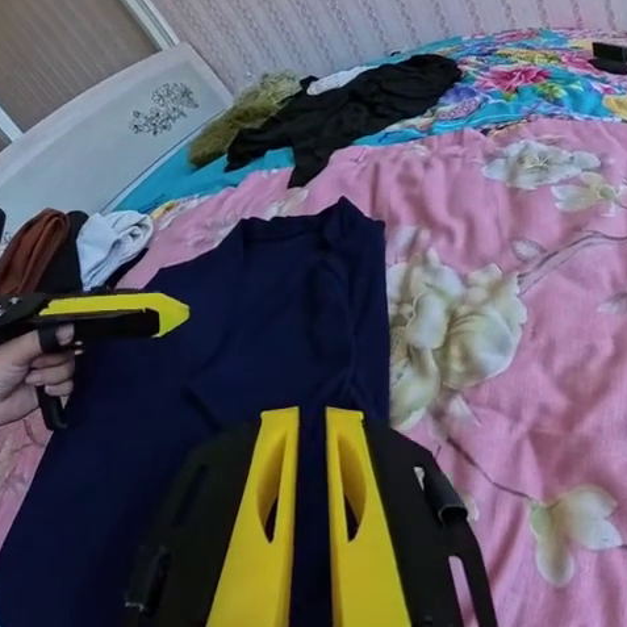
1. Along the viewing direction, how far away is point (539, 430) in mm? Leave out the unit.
161
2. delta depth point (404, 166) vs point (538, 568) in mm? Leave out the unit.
302
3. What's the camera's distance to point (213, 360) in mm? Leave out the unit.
314
